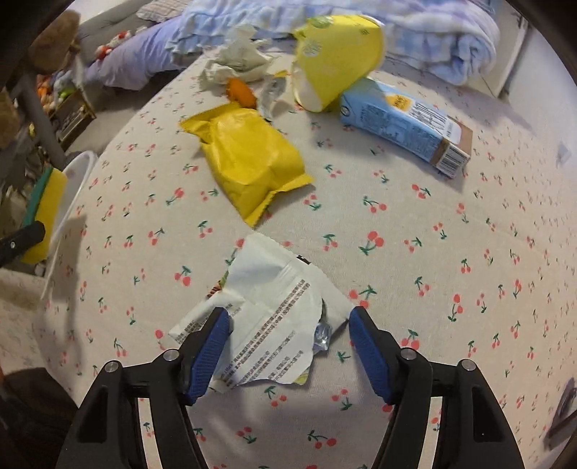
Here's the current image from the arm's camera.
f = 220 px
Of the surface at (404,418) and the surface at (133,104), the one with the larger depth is the surface at (133,104).
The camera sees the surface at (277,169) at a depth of 5.6 inches.
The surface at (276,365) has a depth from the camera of 4.2 inches.
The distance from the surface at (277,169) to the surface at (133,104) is 53.5 inches.
